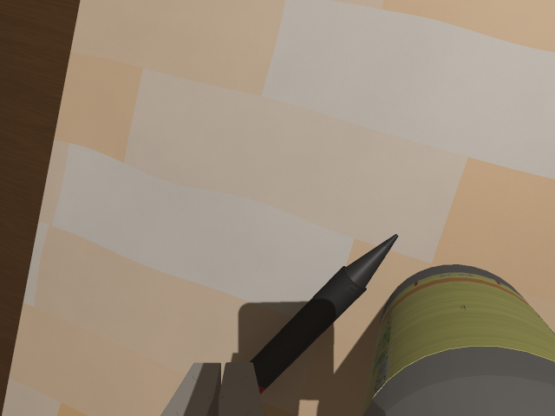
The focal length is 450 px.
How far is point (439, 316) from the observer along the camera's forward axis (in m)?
0.124

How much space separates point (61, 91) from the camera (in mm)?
1062

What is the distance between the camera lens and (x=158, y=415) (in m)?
0.228

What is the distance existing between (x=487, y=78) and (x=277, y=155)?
89 millimetres

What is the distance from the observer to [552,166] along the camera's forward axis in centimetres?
16.9

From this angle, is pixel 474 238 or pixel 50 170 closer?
pixel 474 238

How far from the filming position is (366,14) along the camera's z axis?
0.601ft

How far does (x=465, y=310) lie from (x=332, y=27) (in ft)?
0.408

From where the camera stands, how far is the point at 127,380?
0.760 ft

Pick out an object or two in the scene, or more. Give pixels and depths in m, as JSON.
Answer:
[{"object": "marker", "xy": [317, 315], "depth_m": 0.186}]

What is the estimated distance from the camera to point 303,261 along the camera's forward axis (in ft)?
0.655

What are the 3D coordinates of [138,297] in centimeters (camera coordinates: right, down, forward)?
(-6.9, 4.5, 22.5)

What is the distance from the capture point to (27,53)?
1079 mm

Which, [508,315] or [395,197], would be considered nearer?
[508,315]

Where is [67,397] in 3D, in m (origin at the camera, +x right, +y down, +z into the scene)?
(-0.113, 0.102, 0.243)

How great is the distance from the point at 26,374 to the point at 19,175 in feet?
3.330

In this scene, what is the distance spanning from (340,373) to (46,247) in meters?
0.163
